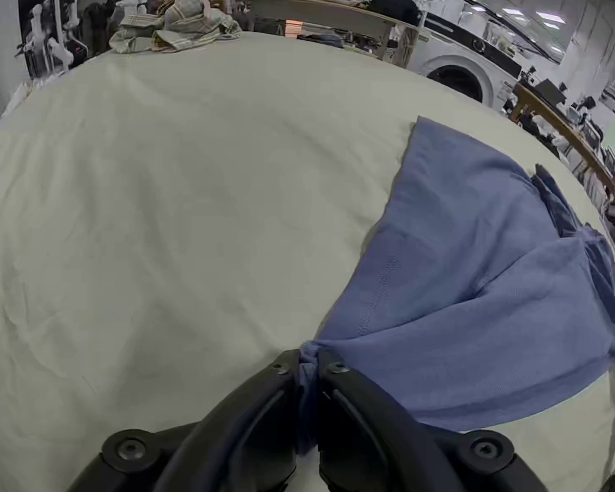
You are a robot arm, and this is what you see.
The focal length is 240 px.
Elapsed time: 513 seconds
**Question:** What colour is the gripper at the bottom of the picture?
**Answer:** The gripper is black.

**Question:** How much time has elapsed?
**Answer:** 513 seconds

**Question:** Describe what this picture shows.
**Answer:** A robotic gripper pinches a piece of blue fabric lying on a pale cloth-covered surface, with a front-loading washing machine and other clutter in the background.

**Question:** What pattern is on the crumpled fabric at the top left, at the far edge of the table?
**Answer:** Plaid or striped

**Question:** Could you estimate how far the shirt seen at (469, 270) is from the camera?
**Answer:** 149 millimetres

